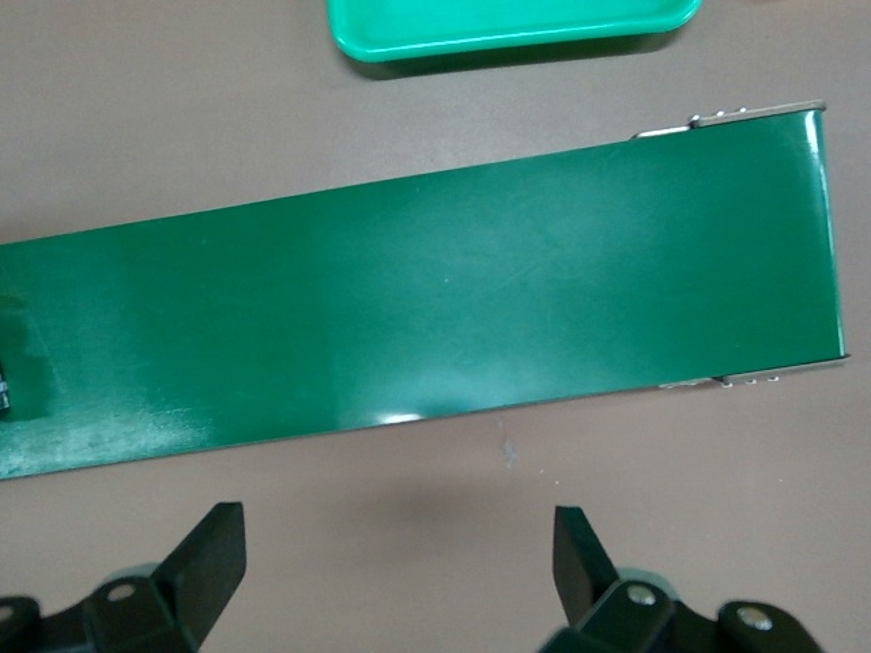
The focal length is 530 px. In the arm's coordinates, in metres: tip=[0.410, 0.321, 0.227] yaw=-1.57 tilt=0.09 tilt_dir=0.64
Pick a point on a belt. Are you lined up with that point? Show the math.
Belt: pixel (408, 313)
Going straight down, the gripper lands at: (433, 414)
Error right in the image ≈ -0.014 m
Error up in the image ≈ 0.062 m
Image right, in the arm's axes = (cos(yaw), sin(yaw)) = (cos(-1.57), sin(-1.57)) = (0.001, -1.000)
Image up, in the arm's axes = (-sin(yaw), cos(yaw)) = (1.000, 0.001)
Move = error right * image right + error up * image up = -0.014 * (0.001, -1.000) + 0.062 * (1.000, 0.001) = (0.062, 0.014) m
New position = tip + move = (0.410, 0.321) + (0.062, 0.014) = (0.472, 0.335) m
Length of the move = sqrt(0.062^2 + 0.014^2) = 0.064 m
Lined up (within 0.02 m)? 0.064 >= 0.02, so no
